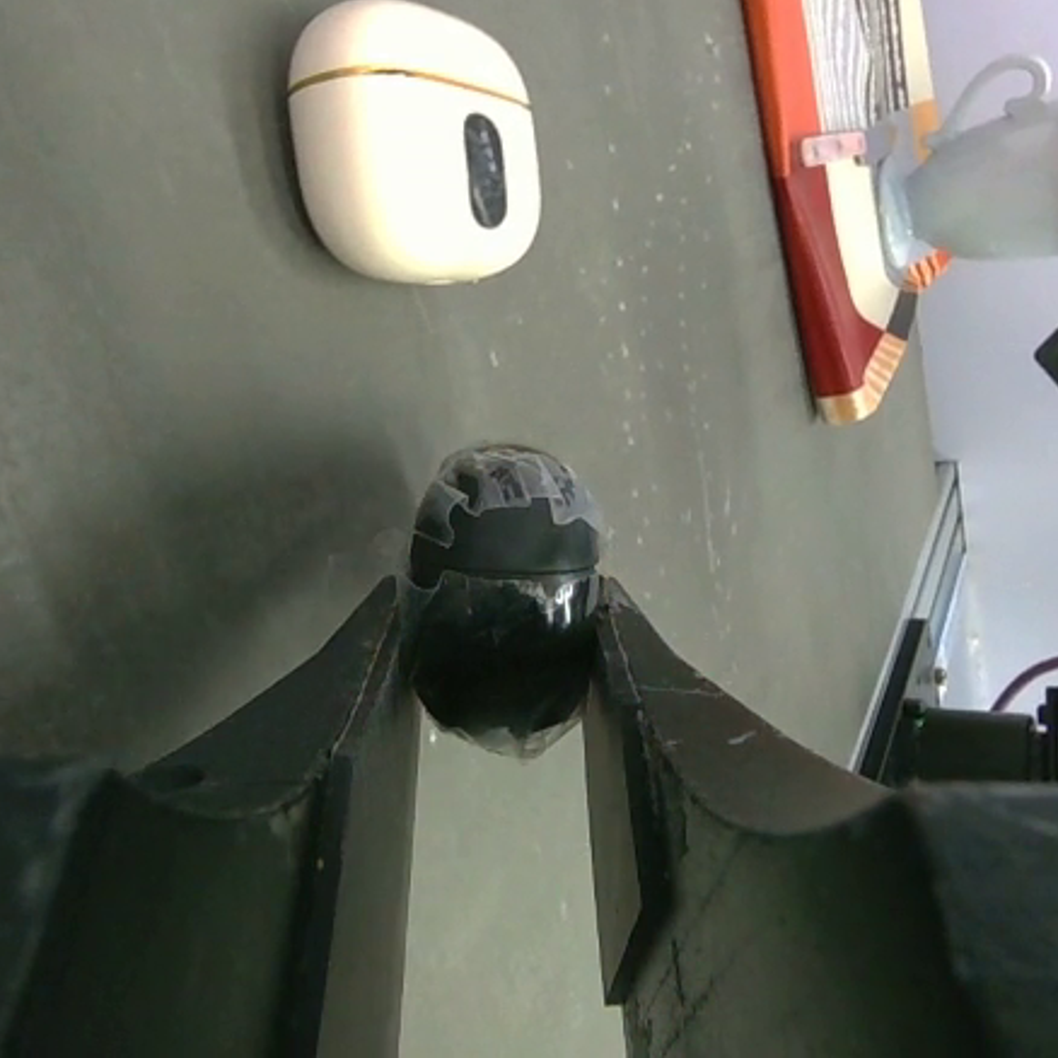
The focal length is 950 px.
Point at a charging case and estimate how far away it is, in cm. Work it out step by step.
Position in the image: (411, 109)
Endpoints: (396, 1), (432, 284)
Apparent size = √((432 - 396)² + (284 - 1)²) = 285 px
Physical size ≈ 4.4 cm
Depth = focal length · physical size / apparent size = 950 · 4.4 / 285 = 14.7 cm
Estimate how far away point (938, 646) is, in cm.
62.6
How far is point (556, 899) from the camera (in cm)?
21.3
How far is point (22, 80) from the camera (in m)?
0.12
